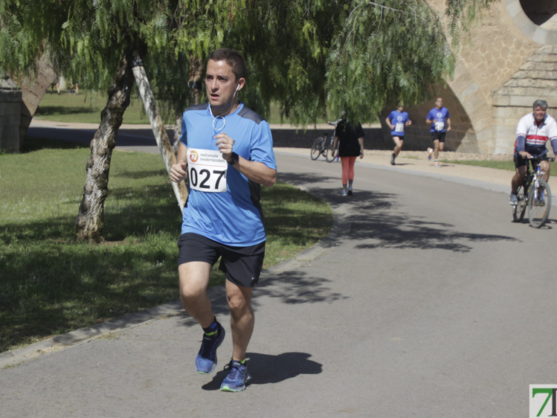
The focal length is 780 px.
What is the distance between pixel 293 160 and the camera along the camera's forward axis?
24777 millimetres

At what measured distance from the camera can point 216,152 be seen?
4419 millimetres

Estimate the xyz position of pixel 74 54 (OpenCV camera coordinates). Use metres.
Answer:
(-2.47, -1.87, 9.36)

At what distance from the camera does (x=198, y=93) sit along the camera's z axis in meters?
11.4

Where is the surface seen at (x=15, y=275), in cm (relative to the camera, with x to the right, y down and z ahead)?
(-256, 65, 747)

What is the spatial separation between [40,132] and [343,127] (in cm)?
2163

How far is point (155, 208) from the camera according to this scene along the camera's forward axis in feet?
41.7

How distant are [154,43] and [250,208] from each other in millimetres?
4634

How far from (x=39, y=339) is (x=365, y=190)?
39.4ft

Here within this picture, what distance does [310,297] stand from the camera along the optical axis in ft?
24.0

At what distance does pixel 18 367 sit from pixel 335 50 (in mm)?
5413

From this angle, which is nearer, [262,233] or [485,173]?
[262,233]

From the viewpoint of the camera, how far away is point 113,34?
28.7 feet

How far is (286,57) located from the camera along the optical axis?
9.84 metres

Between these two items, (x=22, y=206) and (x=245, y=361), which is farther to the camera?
(x=22, y=206)

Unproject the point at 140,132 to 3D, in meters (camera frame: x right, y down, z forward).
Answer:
(-6.31, -3.53, 35.63)

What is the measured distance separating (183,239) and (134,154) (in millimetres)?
20003

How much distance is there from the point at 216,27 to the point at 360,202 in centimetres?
703

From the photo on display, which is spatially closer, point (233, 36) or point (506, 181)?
point (233, 36)

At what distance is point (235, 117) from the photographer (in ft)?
14.7

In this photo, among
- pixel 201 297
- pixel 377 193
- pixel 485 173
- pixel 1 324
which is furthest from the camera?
pixel 485 173

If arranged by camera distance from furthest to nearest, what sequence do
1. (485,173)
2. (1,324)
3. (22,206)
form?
(485,173), (22,206), (1,324)

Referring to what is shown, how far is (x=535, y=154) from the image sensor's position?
12.0 m
